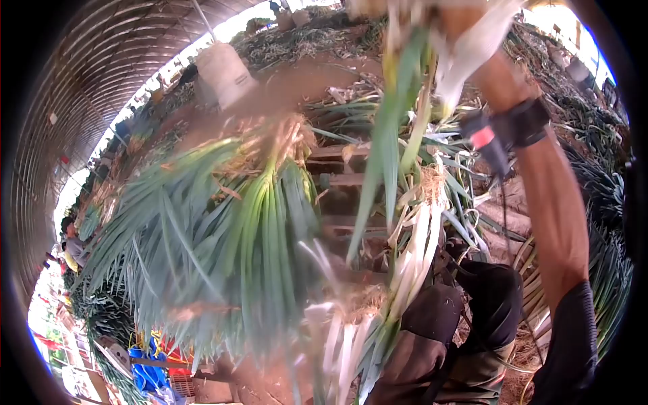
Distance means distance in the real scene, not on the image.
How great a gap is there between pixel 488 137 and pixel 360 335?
443 millimetres

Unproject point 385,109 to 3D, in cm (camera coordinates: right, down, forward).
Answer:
(9.2, -15.2, 27.5)

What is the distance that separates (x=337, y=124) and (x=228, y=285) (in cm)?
112.6

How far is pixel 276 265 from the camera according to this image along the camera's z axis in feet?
1.670

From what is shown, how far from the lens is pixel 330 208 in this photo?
987 millimetres

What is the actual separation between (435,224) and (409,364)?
1.117 feet

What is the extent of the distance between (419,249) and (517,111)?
42.2 centimetres

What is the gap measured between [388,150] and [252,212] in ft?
1.113

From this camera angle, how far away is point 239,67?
1748mm

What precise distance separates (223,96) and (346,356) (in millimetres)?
2462

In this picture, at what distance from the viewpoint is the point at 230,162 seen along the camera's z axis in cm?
58.0

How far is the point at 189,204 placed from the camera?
42.4 centimetres

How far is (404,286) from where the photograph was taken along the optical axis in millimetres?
488

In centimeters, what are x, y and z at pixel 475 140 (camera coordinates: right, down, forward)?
(14.8, -6.9, 15.4)

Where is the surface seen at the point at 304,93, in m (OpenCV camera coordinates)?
(-0.163, -0.991, 1.557)

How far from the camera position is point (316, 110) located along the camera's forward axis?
1386 millimetres

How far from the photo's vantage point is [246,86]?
1889mm

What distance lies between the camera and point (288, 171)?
0.641 meters
